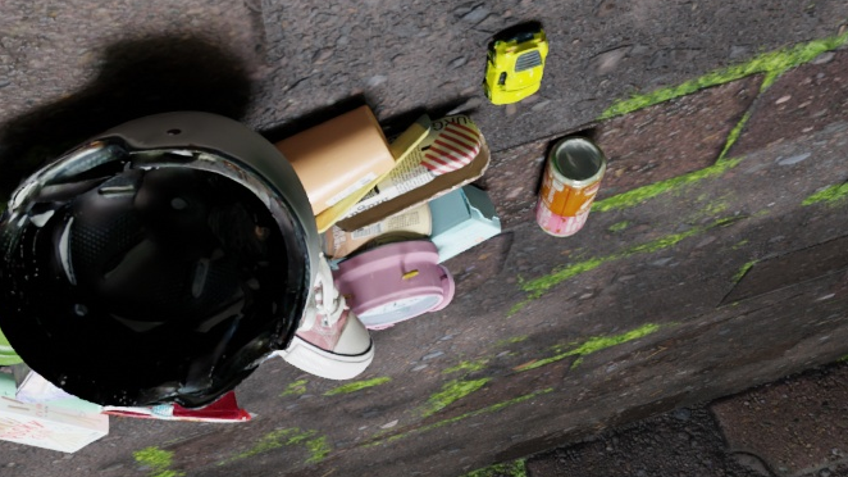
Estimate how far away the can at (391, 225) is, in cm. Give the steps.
Opposite edges: (325, 246), (432, 216)
Physical span ~ 11.0 cm
Apparent span = sqrt((432 - 325)**2 + (246 - 216)**2) = 111 px
Focal length ~ 1180 px
Depth = focal length * physical span / apparent span = 1180 * 11.0 / 111 = 116.9 cm
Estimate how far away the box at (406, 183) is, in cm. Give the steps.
Opposite edges: (335, 223), (488, 156)
Physical span ~ 15.0 cm
Apparent span = sqrt((488 - 335)**2 + (223 - 156)**2) = 167 px
Depth = focal length * physical span / apparent span = 1180 * 15.0 / 167 = 106.0 cm
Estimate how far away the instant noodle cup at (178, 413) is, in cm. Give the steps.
Opposite edges: (103, 410), (248, 411)
Physical span ~ 17.3 cm
Apparent span = sqrt((248 - 103)**2 + (411 - 410)**2) = 145 px
Depth = focal length * physical span / apparent span = 1180 * 17.3 / 145 = 140.8 cm
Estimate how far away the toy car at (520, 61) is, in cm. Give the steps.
Opposite edges: (515, 33), (515, 103)
Physical span ~ 5.9 cm
Apparent span = 103 - 33 = 70 px
Depth = focal length * physical span / apparent span = 1180 * 5.9 / 70 = 99.5 cm
